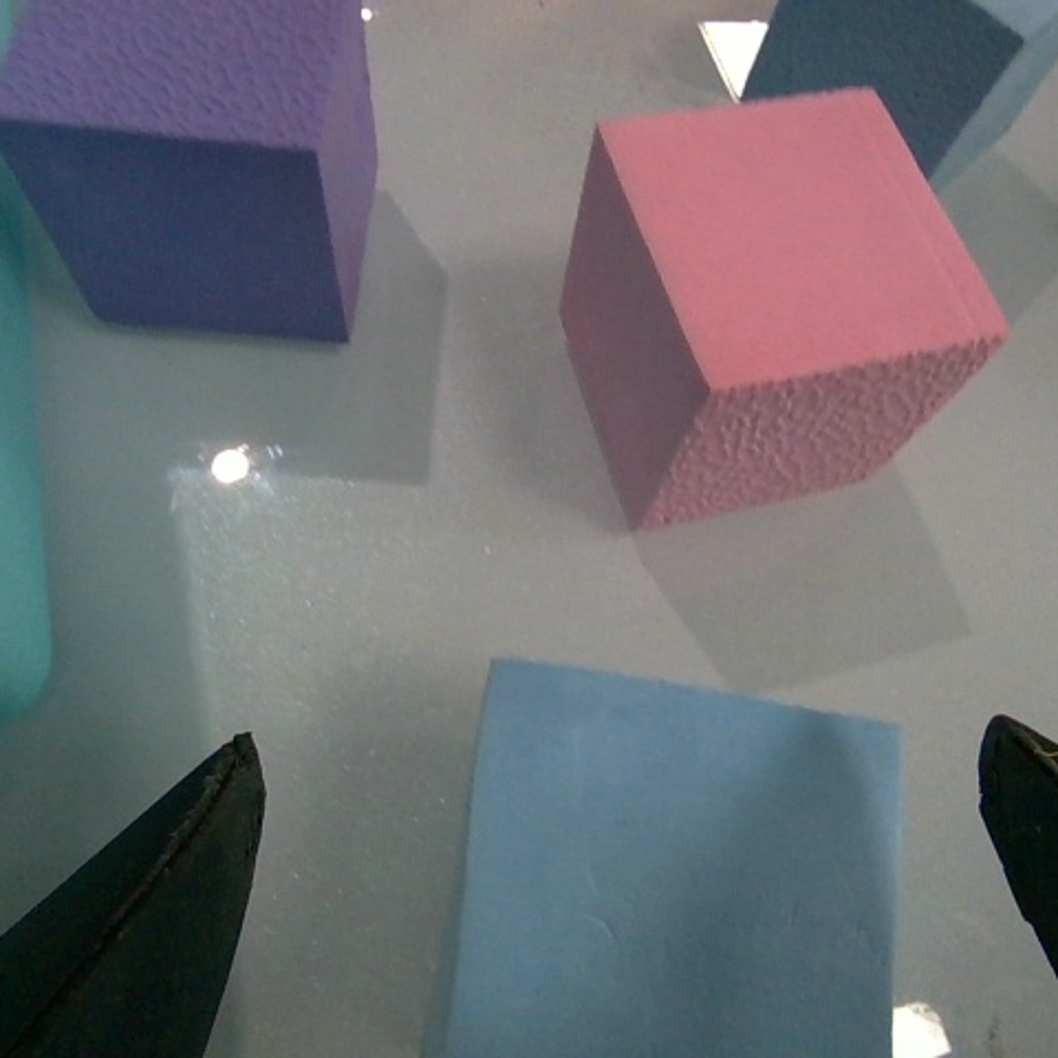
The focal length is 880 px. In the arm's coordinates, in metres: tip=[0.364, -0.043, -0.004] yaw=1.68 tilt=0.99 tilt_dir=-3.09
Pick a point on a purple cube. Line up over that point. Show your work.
Purple cube: pixel (188, 142)
Spot straight below the gripper: (571, 757)
Offset right in the image ≈ -0.067 m
Offset up in the image ≈ 0.103 m
Image right, in the arm's axes = (cos(yaw), sin(yaw)) = (cos(1.68), sin(1.68)) = (-0.109, 0.994)
Image up, in the arm's axes = (-sin(yaw), cos(yaw)) = (-0.994, -0.109)
Move = offset right * image right + offset up * image up = -0.067 * (-0.109, 0.994) + 0.103 * (-0.994, -0.109) = (-0.095, -0.078) m
Goal = tip + move = (0.364, -0.043) + (-0.095, -0.078) = (0.269, -0.121) m
Length of the move = sqrt((-0.095)^2 + (-0.078)^2) = 0.123 m
Lined up before moving (within 0.02 m)? 0.123 >= 0.02, so no
